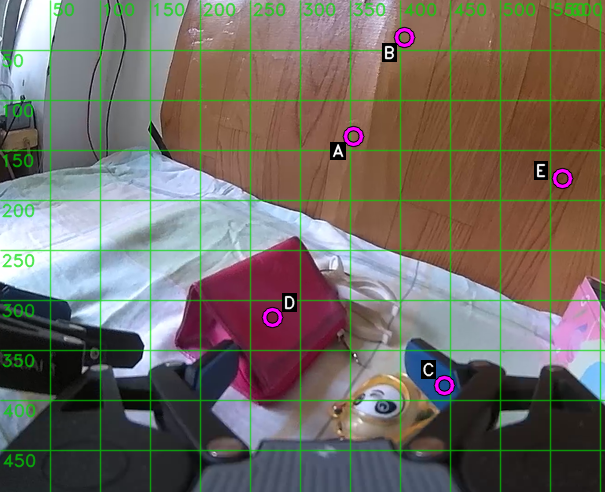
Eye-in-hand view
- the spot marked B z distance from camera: 29 centimeters.
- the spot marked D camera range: 17 centimeters.
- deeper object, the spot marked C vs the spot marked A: The spot marked A.
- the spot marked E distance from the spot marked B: 22 centimeters.
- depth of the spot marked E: 27 centimeters.
